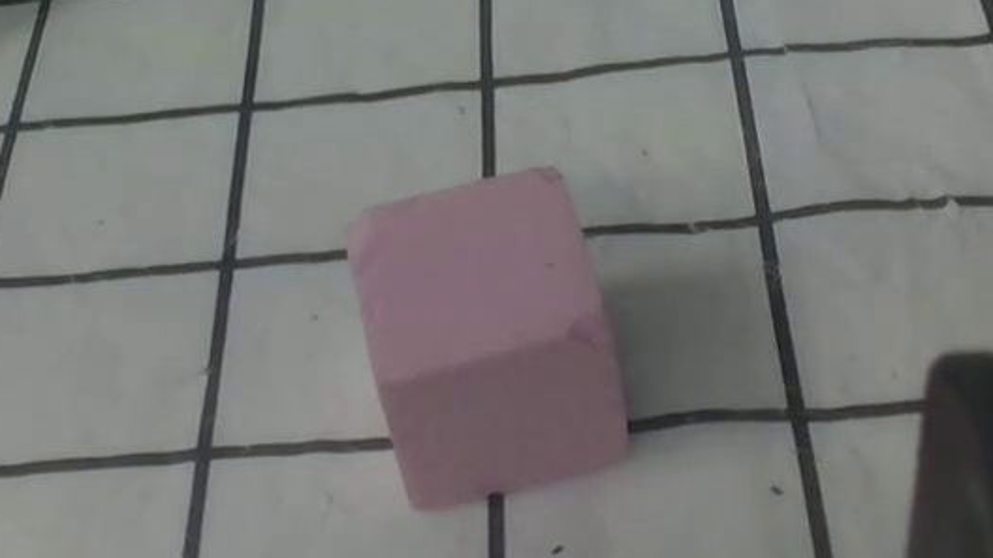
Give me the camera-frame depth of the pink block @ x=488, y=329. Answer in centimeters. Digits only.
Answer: 24.3
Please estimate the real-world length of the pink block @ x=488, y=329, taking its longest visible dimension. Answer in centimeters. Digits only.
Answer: 4.8
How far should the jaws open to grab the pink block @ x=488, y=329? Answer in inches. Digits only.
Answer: 1.3
